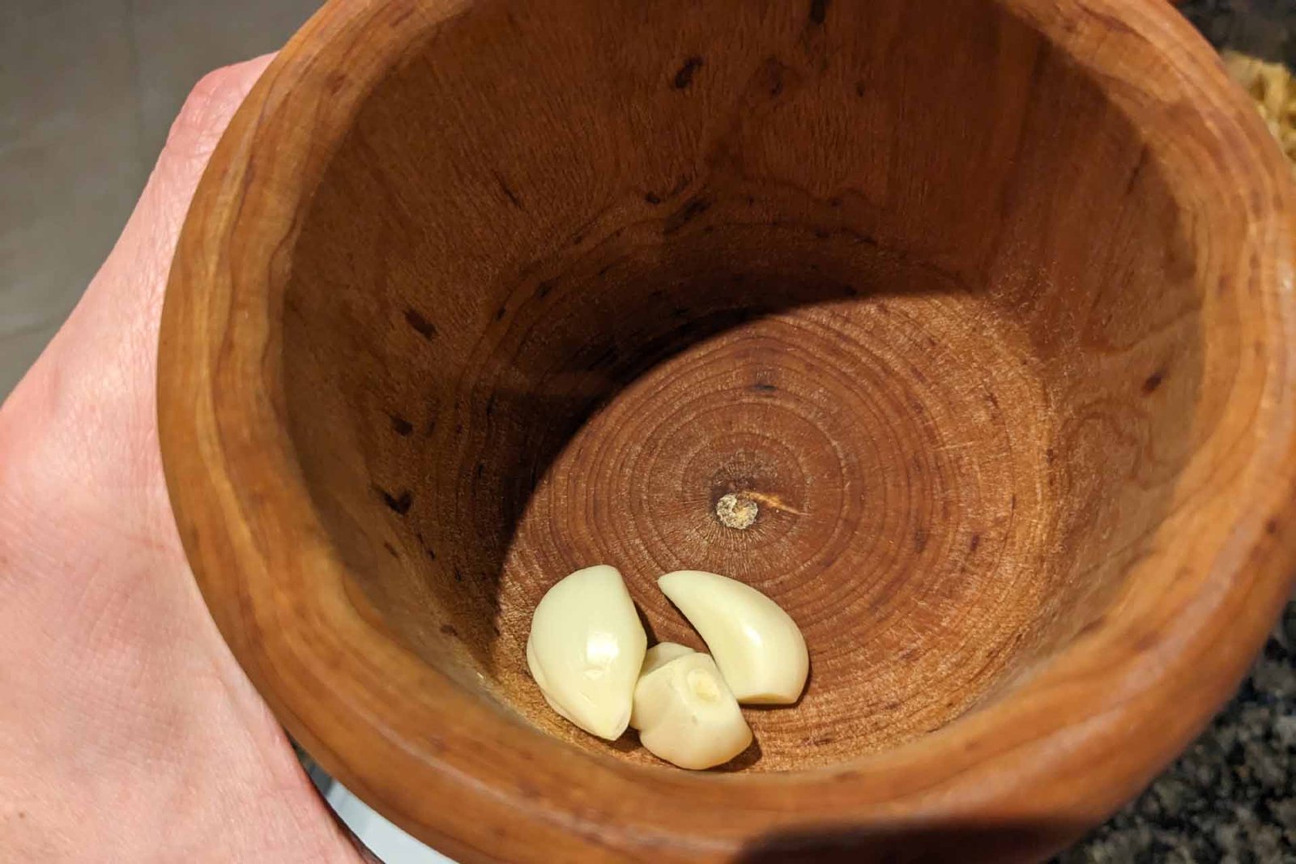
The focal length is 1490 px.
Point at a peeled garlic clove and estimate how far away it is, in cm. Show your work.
Pixel: (589, 650)
Edge pixels: (582, 570), (594, 734)
Apparent span = √((594 − 582)² + (734 − 570)²) = 164 px
Actual span ≈ 2.5 cm
Depth = focal length × actual span / apparent span = 1490 × 2.5 / 164 = 22.7 cm
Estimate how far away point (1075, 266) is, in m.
0.229
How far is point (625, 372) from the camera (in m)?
0.269
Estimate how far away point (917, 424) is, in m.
0.257
